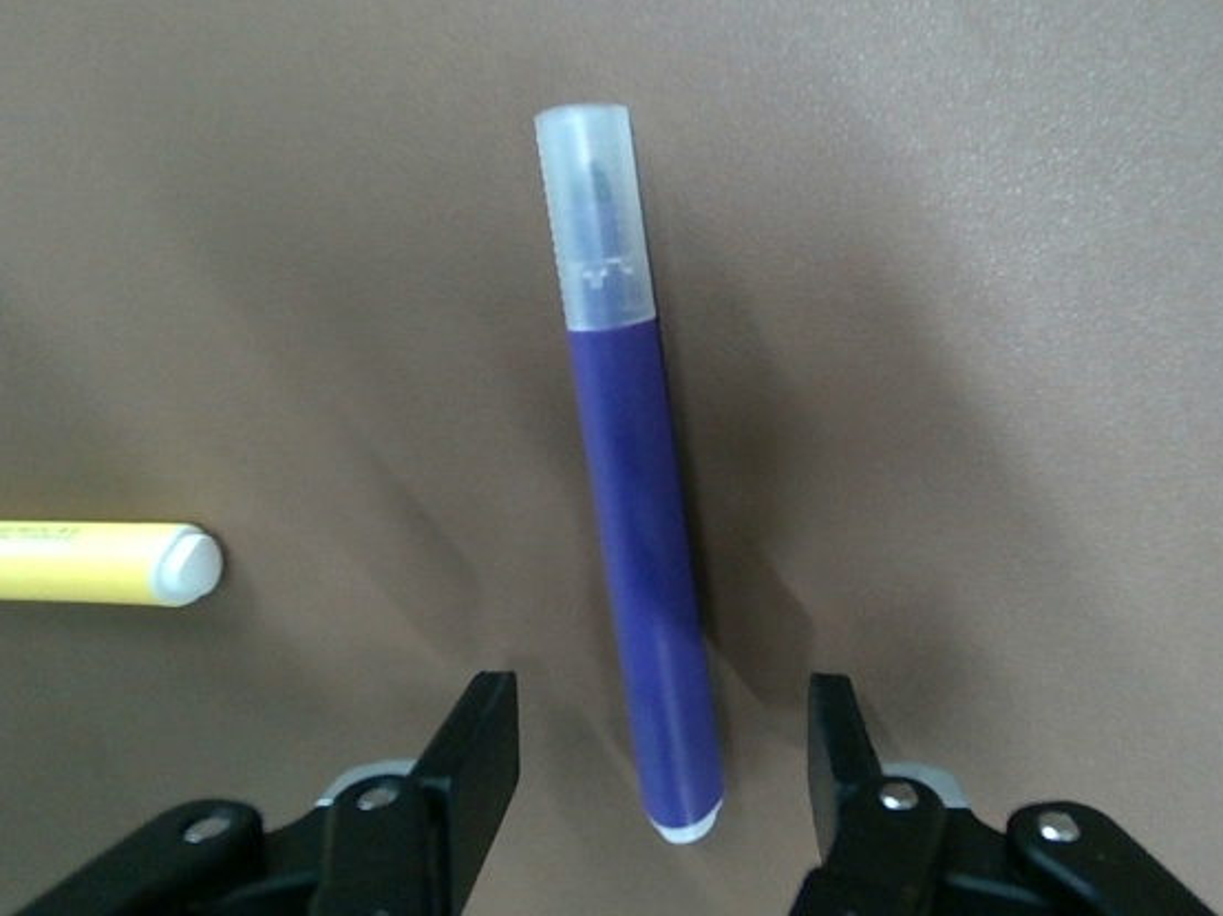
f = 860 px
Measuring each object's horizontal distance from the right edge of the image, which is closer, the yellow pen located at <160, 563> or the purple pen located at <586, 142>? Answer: the purple pen
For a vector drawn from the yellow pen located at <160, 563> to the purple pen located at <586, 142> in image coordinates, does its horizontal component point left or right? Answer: right
